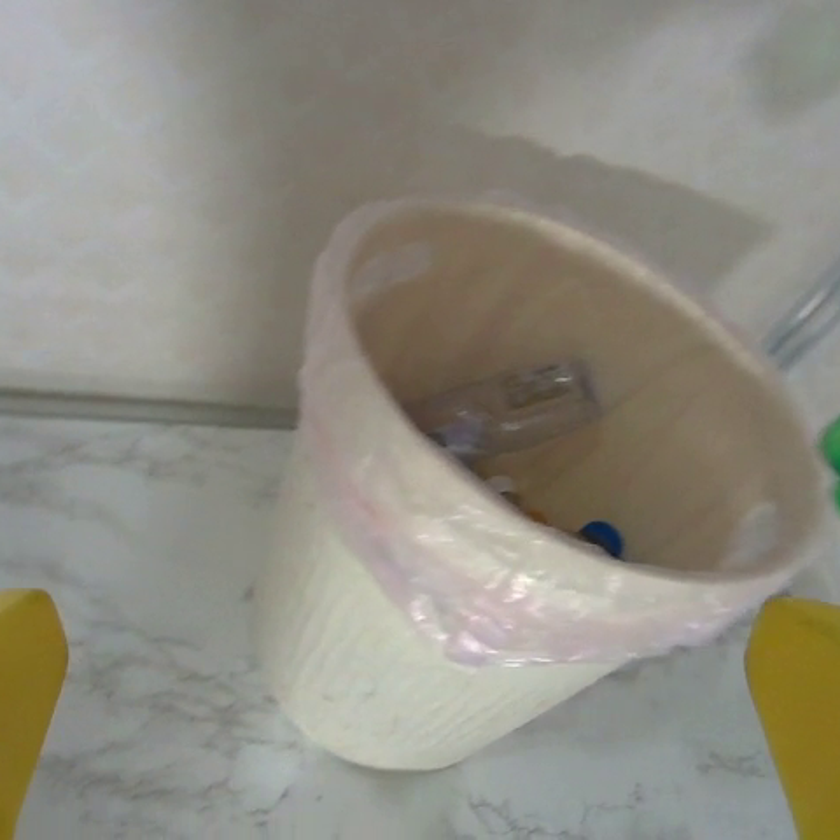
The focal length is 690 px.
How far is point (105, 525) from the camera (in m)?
0.513
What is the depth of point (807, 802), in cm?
8.2
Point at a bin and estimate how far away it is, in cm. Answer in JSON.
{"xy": [429, 616], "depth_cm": 28.7}
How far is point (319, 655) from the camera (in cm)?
39.0
